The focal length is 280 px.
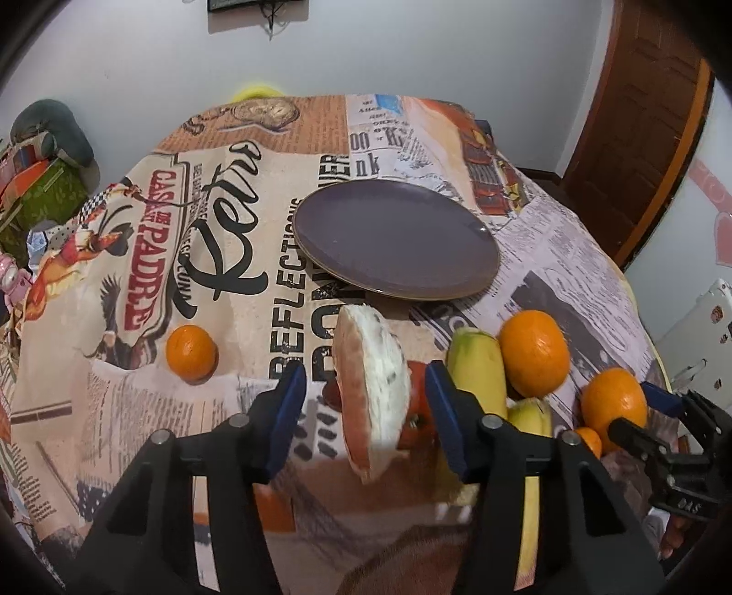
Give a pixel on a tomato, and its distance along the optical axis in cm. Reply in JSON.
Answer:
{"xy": [419, 408], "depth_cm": 12.9}

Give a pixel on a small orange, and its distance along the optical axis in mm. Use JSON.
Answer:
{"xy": [191, 354], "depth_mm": 152}

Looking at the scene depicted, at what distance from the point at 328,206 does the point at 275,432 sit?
237 millimetres

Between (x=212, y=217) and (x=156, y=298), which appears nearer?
(x=156, y=298)

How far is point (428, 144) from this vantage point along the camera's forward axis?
39.2 cm

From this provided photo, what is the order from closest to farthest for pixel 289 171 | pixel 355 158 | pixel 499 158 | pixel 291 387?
pixel 291 387
pixel 289 171
pixel 355 158
pixel 499 158

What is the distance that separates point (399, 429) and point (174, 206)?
33.5 centimetres

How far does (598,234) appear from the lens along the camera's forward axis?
147.5 centimetres

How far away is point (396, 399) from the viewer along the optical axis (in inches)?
4.44

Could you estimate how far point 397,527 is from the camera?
11.1 centimetres

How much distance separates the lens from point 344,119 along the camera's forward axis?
44.4cm

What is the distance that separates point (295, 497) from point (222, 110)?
553 mm

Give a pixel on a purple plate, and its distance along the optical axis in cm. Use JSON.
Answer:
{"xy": [396, 238], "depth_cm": 26.1}

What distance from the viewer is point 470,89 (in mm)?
1126

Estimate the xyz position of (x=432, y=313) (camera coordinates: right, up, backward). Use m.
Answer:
(0.050, -0.014, -0.211)

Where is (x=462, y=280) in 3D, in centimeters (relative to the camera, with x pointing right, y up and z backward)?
(7.7, 1.1, -21.8)

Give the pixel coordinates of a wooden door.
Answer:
(641, 128)

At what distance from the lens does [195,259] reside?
218 millimetres

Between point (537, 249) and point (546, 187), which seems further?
point (546, 187)

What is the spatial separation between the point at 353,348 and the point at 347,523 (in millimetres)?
97

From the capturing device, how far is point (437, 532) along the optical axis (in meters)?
0.108
